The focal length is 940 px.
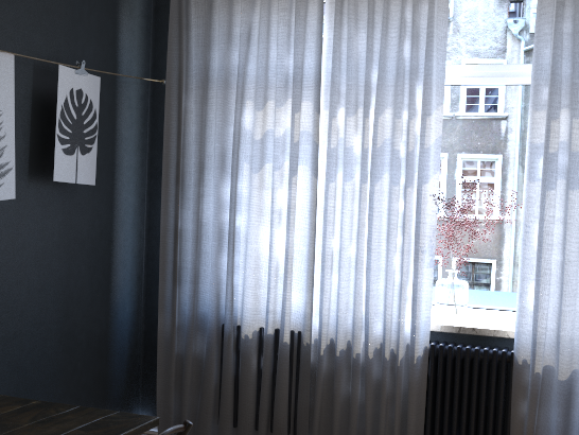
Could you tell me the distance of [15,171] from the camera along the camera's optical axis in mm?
4431

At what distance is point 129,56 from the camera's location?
17.9 feet

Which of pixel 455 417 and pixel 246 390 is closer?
pixel 455 417

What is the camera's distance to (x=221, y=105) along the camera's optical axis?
537 centimetres

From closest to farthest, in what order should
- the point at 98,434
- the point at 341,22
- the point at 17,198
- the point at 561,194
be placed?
the point at 98,434, the point at 17,198, the point at 561,194, the point at 341,22

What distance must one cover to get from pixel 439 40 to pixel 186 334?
217 centimetres

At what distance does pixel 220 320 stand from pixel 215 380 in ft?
1.14

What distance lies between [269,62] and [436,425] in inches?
86.4

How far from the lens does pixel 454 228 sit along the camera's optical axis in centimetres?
500

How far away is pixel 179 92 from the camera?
5451 millimetres

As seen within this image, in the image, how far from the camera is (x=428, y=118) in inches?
196

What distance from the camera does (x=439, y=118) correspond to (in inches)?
197

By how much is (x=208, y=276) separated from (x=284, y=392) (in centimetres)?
80

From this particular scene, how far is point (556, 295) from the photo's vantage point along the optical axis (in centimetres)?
481

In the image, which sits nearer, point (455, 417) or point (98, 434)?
point (98, 434)

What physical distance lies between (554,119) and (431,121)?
0.61 meters

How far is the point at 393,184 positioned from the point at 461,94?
721 millimetres

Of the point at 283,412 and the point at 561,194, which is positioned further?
the point at 283,412

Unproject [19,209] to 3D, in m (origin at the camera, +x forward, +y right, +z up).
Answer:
(4.48, -1.30, 0.04)

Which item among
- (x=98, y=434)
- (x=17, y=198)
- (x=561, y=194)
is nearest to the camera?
(x=98, y=434)

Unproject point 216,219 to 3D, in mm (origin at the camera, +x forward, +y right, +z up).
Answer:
(5379, -417, -10)

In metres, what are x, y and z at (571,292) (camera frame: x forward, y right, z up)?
(4.75, 1.40, -0.37)

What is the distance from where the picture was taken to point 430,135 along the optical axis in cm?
498
